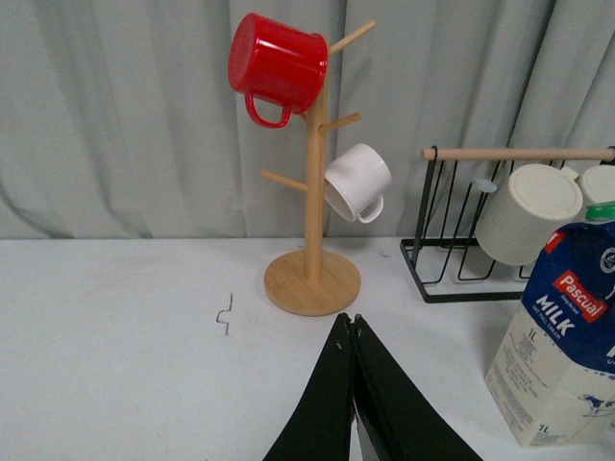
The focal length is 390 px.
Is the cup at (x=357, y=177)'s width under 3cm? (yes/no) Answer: No.
